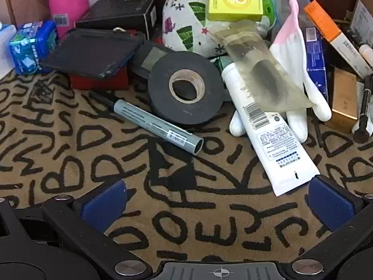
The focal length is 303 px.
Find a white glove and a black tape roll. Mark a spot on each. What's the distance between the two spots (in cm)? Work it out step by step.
White glove: pixel (296, 60), depth ≈ 29.4 cm
Black tape roll: pixel (185, 86), depth ≈ 30.7 cm
Difference in the image plane ≈ 11.4 cm
Depth difference = 30.7 - 29.4 = 1.3 cm
Distance = sqrt(difference in the image plane^2 + depth difference^2) = sqrt(11.4^2 + 1.3^2) = 11.5 cm
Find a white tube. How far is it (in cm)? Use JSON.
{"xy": [271, 132], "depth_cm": 26.9}
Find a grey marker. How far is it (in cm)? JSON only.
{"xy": [152, 122], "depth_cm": 27.7}
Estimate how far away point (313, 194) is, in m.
0.130
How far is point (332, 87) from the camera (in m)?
0.322
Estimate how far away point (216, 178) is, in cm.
25.6
